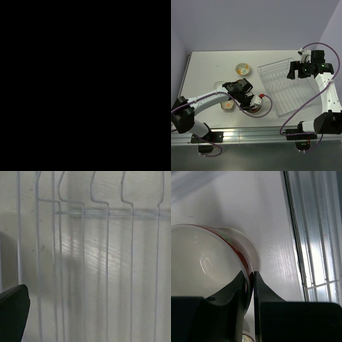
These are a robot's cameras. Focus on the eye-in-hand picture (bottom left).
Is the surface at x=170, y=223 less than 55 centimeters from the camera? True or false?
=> True.
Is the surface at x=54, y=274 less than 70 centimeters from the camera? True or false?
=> True.
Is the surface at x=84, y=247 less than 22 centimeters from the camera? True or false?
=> False.
